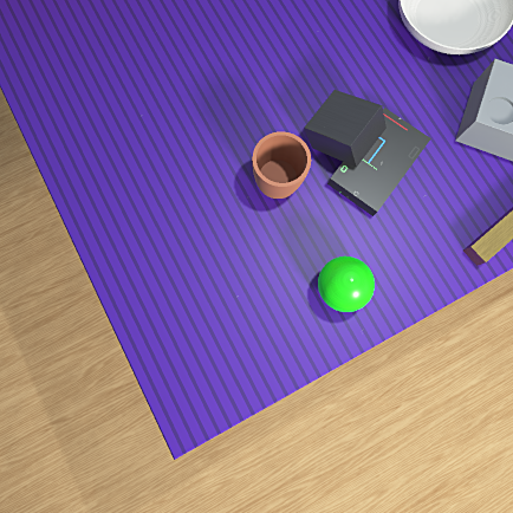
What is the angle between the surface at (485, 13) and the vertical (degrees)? 60
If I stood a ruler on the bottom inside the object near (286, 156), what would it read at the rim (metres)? 0.066
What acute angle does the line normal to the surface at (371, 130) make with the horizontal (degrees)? 27
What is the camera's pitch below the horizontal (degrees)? 79
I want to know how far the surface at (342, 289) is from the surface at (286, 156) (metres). 0.194
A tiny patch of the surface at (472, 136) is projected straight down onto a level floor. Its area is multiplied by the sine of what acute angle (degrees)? 0
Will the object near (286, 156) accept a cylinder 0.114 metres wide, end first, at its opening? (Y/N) N
